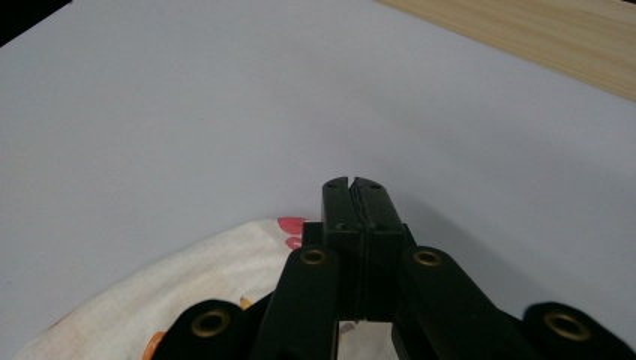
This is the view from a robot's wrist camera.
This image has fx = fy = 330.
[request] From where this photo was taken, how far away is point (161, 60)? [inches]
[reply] Approx. 8.6 inches
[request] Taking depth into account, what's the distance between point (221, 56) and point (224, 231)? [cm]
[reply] Approx. 12.2 centimeters
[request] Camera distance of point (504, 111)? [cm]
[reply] Approx. 15.4 centimeters
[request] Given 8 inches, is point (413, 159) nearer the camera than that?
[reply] Yes
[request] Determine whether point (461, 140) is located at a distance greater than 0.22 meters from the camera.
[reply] No
